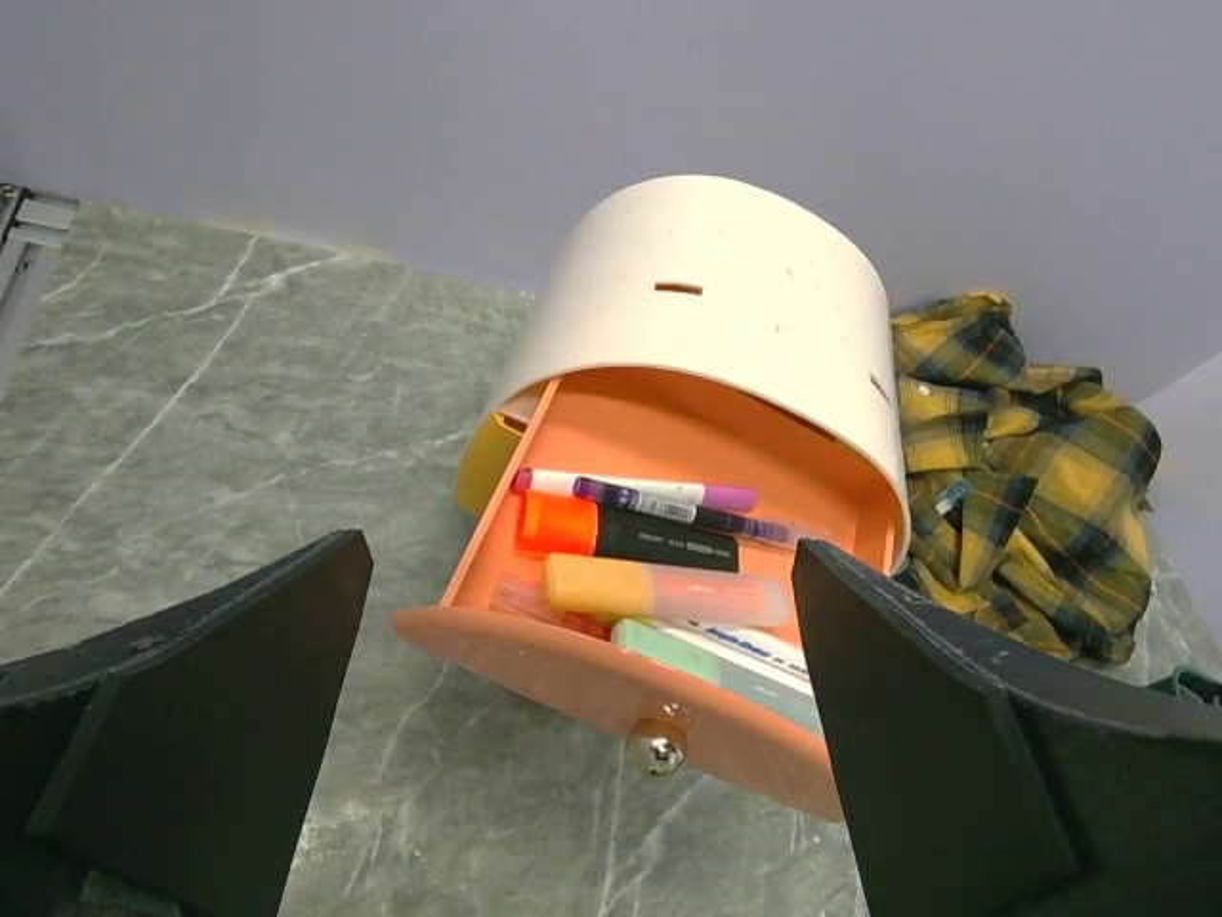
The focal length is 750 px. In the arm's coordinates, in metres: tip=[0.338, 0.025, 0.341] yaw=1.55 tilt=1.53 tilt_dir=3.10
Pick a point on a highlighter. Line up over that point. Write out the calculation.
Highlighter: pixel (554, 524)
Where the gripper would land: (361, 837)
Gap right in the picture ≈ 0.036 m
Gap up in the picture ≈ 0.093 m
Picture right, in the arm's axes = (cos(yaw), sin(yaw)) = (cos(1.55), sin(1.55)) = (0.021, 1.000)
Picture up, in the arm's axes = (-sin(yaw), cos(yaw)) = (-1.000, 0.021)
Move = gap right × picture right + gap up × picture up = 0.036 × (0.021, 1.000) + 0.093 × (-1.000, 0.021) = (-0.092, 0.038) m
Target = tip + move = (0.338, 0.025) + (-0.092, 0.038) = (0.246, 0.063) m
Length of the move = √((-0.092)² + 0.038²) = 0.100 m
Lined up before the move (within 0.02 m)? 0.100 ≥ 0.02, so no
